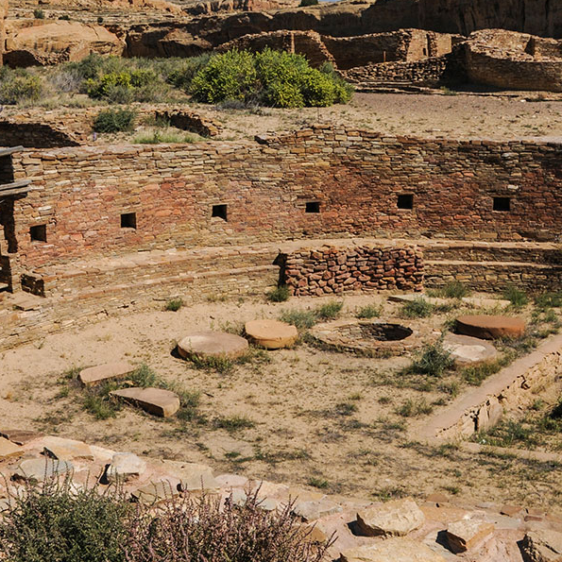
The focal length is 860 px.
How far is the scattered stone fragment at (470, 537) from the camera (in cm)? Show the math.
Edges: (446, 540), (494, 526)
Real size: about 34.4 cm
Apparent size = sqrt((494 - 446)^2 + (540 - 526)^2) = 50 px
Depth = focal length * real size / apparent size = 860 * 34.4 / 50 = 591.7 cm
